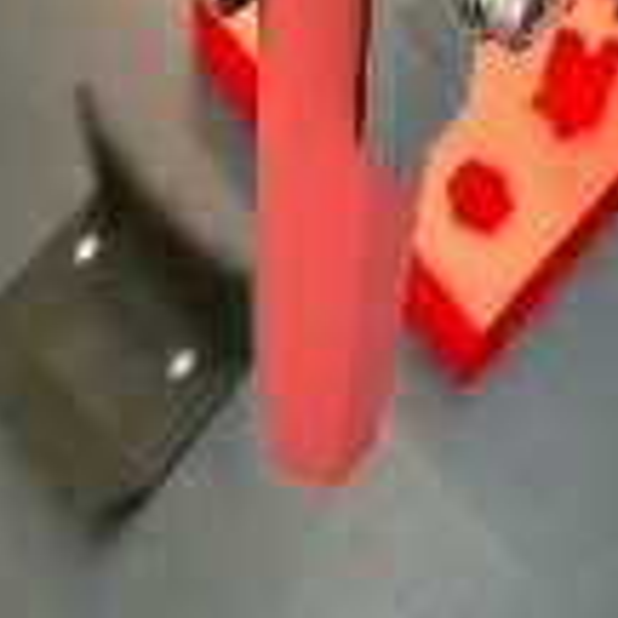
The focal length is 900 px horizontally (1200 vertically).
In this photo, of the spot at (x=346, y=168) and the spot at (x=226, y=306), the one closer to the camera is the spot at (x=346, y=168).
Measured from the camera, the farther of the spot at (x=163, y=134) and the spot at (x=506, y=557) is the spot at (x=163, y=134).
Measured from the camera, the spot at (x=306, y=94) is 15 cm away.
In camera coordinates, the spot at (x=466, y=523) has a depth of 45 cm.
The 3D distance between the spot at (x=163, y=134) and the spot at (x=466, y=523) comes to 24 cm.
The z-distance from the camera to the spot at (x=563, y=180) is 47 cm.
